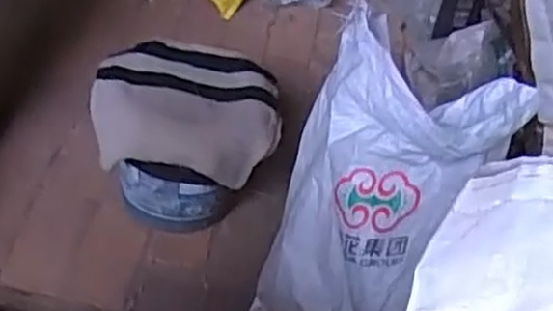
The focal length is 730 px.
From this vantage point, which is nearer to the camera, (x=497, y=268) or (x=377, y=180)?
(x=497, y=268)

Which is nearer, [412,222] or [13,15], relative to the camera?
[412,222]

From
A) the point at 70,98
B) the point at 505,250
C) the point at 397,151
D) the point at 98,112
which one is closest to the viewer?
the point at 505,250

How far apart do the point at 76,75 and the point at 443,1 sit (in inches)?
33.49

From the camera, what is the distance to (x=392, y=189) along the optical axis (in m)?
0.915

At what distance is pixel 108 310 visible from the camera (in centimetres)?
120.1

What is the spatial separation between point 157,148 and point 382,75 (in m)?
0.434

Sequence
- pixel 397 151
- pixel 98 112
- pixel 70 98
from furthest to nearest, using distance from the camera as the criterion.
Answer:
pixel 70 98 → pixel 98 112 → pixel 397 151

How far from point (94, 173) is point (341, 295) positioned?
616 mm

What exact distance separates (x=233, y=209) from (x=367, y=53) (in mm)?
617

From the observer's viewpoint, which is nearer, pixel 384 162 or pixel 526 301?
pixel 526 301

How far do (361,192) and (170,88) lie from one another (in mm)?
429

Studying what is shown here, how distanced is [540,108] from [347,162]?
234mm

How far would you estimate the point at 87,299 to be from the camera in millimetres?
1204

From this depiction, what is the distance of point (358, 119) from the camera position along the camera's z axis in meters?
0.904

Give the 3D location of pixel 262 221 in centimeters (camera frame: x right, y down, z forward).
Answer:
(-2.6, 12.5, 137.8)

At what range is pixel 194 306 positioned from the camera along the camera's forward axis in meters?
1.226

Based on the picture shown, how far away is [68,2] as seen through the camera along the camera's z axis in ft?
5.404

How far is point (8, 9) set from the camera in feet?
5.103

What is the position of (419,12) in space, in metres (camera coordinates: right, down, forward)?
(0.343, -0.344, 1.810)

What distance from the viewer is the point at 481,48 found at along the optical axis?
4.714 feet

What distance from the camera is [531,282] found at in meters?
0.502

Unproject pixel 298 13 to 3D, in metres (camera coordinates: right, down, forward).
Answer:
(0.051, -0.332, 1.735)
